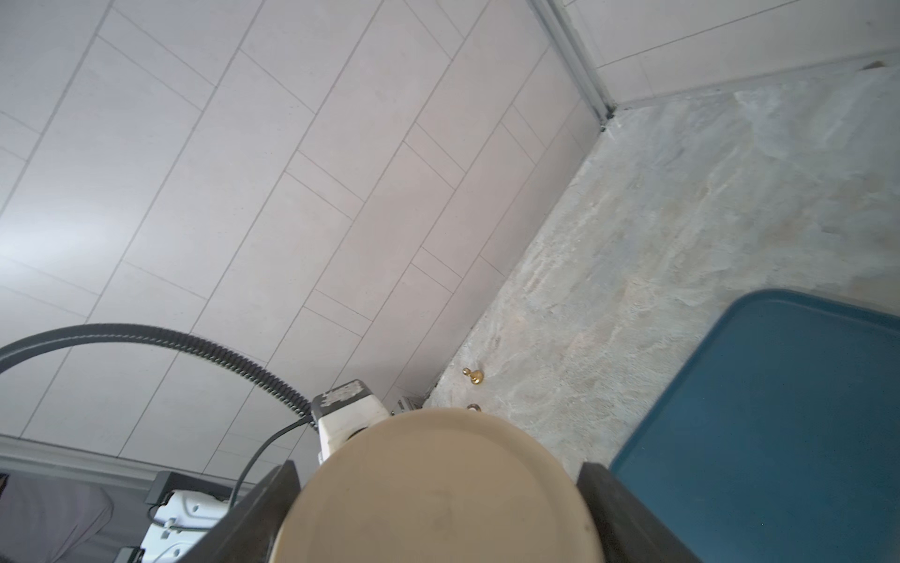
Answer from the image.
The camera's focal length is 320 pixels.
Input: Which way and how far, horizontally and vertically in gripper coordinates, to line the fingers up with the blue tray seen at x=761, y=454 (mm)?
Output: You'd move 290 millimetres right and 153 millimetres down.
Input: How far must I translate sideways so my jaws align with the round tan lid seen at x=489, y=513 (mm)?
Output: 12 millimetres right.
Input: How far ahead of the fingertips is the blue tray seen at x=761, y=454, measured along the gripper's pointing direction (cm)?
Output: Roughly 13.4 centimetres ahead of the tips.
